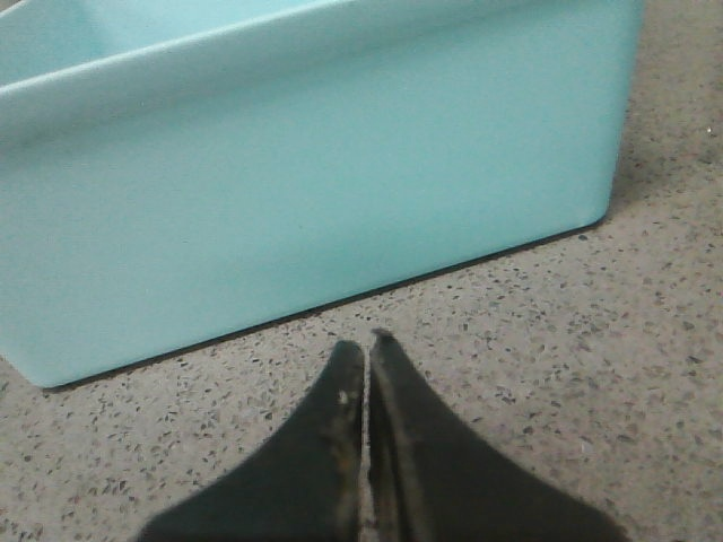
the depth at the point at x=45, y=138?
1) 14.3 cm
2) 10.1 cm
1) 14.3 cm
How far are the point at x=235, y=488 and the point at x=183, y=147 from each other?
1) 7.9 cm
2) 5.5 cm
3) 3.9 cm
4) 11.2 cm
4) 11.2 cm
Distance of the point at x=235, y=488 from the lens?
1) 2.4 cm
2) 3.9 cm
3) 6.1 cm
3) 6.1 cm
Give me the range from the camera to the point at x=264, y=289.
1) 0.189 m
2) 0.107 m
1) 0.189 m
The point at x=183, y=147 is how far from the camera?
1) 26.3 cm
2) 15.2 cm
2) 15.2 cm
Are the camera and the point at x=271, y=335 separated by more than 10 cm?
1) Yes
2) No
1) Yes
